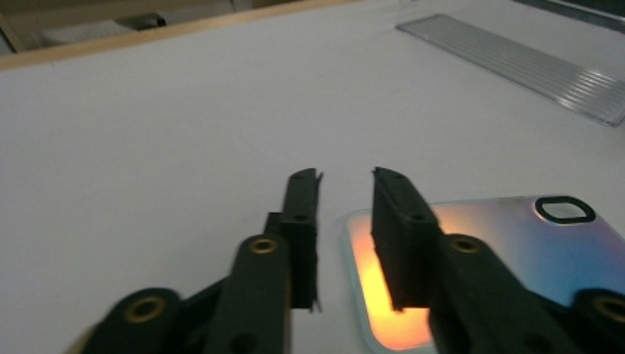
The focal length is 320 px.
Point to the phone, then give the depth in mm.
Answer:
(543, 252), 169 mm

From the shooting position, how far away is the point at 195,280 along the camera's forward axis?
15.3 cm

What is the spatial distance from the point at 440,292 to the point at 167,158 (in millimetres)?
196

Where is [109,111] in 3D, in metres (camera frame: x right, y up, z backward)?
(-0.161, 0.052, -0.253)

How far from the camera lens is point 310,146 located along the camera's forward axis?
0.228 m

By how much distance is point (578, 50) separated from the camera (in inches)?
14.11

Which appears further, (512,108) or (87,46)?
(87,46)

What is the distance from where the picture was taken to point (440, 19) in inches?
16.33

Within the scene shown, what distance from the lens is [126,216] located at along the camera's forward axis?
0.590 ft

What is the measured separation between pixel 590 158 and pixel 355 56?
0.219 meters

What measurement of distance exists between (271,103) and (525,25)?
0.368m

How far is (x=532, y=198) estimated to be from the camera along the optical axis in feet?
0.648

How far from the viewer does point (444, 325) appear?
6.9cm

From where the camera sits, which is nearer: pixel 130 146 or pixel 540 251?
pixel 540 251

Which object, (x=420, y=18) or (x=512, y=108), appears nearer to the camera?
(x=512, y=108)

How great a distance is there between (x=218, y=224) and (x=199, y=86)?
0.159 m

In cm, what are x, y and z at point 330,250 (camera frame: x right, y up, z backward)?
(1.0, -3.9, -16.8)

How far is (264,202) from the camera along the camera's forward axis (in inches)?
7.47
